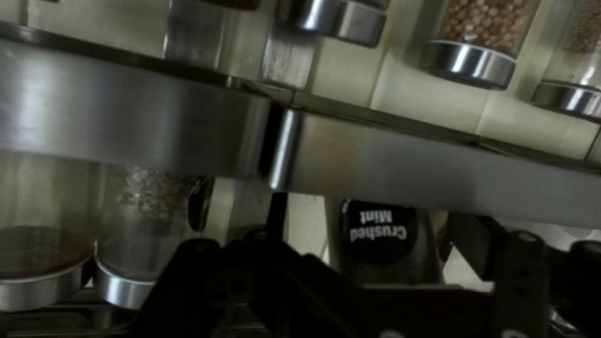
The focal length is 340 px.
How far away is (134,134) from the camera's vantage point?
8.5cm

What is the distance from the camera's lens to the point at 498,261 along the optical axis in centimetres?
9.7

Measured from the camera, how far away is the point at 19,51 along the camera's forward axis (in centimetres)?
7.4

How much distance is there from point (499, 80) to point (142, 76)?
0.154 meters

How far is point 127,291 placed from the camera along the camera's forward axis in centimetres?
13.9

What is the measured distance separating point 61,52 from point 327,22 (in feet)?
0.281

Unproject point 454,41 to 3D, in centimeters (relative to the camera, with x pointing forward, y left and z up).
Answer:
(16.1, -7.1, 6.1)

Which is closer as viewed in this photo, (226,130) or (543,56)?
(226,130)

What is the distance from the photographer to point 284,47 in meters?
0.169

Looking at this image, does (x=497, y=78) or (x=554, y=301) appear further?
(x=497, y=78)

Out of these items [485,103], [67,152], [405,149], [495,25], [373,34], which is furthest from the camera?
[485,103]

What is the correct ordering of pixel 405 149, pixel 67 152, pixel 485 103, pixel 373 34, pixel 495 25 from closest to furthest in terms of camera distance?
pixel 67 152
pixel 405 149
pixel 373 34
pixel 495 25
pixel 485 103

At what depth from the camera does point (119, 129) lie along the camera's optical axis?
0.275ft

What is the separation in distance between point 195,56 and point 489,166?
13.2 cm

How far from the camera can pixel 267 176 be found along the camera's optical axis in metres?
0.105

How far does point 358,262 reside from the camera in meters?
0.127

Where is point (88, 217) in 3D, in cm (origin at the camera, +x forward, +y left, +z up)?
(14.1, 8.8, -1.9)

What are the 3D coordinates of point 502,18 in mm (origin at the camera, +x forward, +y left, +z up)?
(154, -89, 68)

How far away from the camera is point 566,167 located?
15.0cm

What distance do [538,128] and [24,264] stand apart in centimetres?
30.0

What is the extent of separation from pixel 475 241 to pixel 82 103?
0.457 feet

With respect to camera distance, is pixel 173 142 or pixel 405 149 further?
pixel 405 149

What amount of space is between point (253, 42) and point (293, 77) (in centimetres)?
2.5
